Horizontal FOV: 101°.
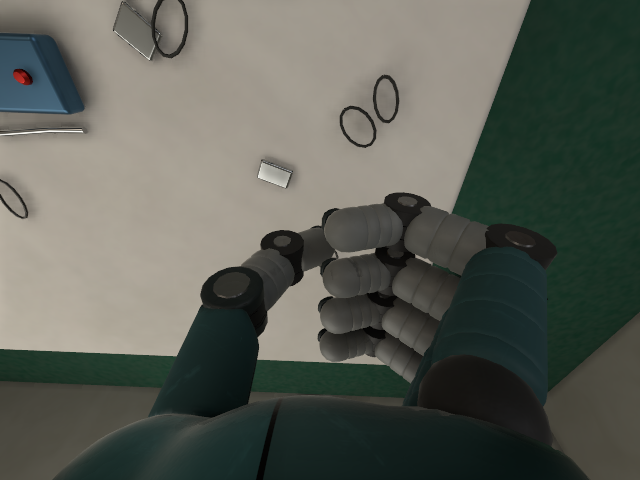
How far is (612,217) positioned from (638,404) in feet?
4.39

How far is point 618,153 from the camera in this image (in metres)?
1.10

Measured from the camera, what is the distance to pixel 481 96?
0.37 metres

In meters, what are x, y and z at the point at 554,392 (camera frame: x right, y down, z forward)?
(1.998, 1.299, 2.244)

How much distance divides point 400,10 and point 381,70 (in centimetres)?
6.2

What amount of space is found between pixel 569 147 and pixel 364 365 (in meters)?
1.87

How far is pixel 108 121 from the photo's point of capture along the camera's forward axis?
399 millimetres

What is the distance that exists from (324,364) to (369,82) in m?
2.16

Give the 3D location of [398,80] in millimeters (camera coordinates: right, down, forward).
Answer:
(107, -217, 358)

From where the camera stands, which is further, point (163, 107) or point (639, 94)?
point (639, 94)

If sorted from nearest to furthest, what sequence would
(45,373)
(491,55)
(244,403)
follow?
(244,403), (491,55), (45,373)

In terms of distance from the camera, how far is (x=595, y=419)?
1.91m

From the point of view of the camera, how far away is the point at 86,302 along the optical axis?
648mm

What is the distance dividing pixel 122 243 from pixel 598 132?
1.67 metres

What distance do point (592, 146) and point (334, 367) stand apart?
2.05 metres

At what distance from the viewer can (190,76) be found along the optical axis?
14.23 inches

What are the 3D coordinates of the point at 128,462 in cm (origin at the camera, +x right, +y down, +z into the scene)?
(-2.7, 3.1, 3.7)

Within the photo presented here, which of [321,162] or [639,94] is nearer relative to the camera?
[321,162]

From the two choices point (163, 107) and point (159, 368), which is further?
point (159, 368)

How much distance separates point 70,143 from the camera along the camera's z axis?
0.42 m

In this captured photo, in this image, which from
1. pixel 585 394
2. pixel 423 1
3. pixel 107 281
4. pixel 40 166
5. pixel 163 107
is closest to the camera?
pixel 423 1

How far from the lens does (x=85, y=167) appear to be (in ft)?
1.45

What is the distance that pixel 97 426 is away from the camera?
2.19m
